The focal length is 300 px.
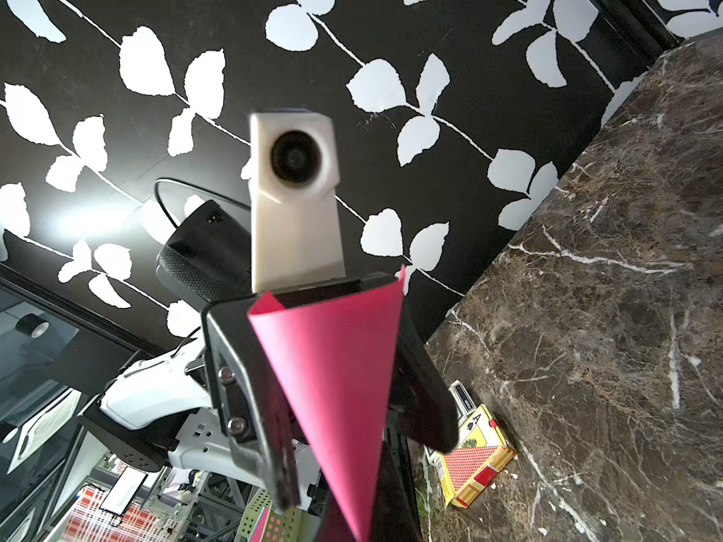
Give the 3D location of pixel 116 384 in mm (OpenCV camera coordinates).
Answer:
(-272, 117, 334)

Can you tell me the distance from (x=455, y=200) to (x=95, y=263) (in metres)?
0.782

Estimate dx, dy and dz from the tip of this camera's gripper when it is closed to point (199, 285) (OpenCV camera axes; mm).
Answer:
(-104, -44, 100)

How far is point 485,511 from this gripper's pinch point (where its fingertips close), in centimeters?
35.7

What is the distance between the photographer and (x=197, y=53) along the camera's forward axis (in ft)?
1.743

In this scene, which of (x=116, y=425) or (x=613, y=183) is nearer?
(x=116, y=425)

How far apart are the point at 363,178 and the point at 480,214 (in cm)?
24.5

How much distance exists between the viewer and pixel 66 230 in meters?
0.637

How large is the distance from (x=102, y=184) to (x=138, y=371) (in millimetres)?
471

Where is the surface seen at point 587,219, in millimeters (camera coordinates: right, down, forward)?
(328, -70, 443)

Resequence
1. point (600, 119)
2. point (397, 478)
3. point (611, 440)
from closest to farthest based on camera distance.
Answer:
point (397, 478) < point (611, 440) < point (600, 119)

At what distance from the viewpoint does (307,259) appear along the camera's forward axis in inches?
5.44

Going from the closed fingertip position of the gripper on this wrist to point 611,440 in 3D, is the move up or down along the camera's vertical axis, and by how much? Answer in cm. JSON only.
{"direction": "down", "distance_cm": 9.4}

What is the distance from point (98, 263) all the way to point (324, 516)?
0.828m

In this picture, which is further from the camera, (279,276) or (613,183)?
(613,183)

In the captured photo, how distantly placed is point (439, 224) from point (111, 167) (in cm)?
65.5

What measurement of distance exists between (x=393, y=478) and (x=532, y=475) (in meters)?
0.343

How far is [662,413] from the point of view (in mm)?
256

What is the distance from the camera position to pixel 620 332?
1.054ft

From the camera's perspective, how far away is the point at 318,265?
14.1cm

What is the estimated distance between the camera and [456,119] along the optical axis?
0.562 metres

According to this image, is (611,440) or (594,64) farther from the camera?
(594,64)

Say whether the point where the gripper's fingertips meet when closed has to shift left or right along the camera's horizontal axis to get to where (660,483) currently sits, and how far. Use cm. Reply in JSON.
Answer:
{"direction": "right", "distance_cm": 23.6}

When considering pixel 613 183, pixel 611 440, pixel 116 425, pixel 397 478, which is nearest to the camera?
pixel 397 478

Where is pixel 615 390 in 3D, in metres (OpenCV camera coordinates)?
(0.251, 0.110, 0.297)

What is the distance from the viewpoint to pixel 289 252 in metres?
0.135

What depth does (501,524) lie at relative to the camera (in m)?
0.323
